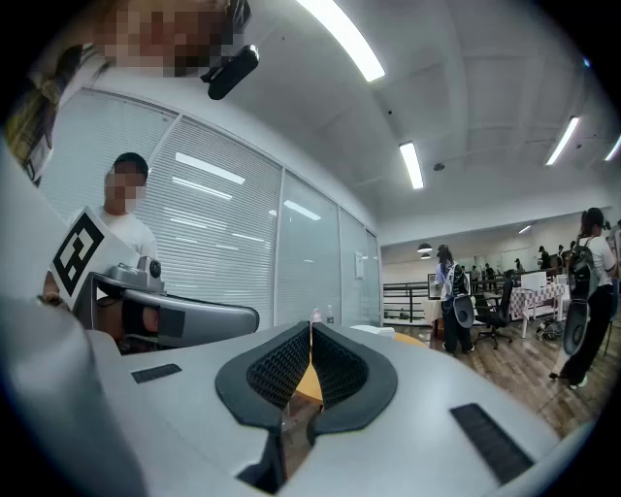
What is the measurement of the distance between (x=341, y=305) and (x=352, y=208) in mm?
1761

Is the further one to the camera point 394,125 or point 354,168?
point 354,168

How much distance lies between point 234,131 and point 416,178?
9.000ft

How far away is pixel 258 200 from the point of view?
3.946 feet

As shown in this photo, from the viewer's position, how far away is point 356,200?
2920 millimetres

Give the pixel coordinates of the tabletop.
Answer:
(308, 381)

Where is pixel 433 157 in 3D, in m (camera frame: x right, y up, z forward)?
(2.639, 1.975, 2.325)

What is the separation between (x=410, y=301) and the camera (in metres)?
3.13

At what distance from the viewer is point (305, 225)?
1.59m

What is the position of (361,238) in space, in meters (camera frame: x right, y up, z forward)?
(0.985, 0.205, 2.800)

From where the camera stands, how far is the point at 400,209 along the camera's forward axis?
11.652 feet

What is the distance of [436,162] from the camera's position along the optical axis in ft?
7.93

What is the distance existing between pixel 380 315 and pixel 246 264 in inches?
138.65

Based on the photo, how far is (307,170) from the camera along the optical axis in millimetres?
1785

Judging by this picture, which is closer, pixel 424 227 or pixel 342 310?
pixel 342 310

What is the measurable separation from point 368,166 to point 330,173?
4.085 feet

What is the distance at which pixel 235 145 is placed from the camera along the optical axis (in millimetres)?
1063

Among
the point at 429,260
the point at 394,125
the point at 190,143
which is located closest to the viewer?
the point at 190,143
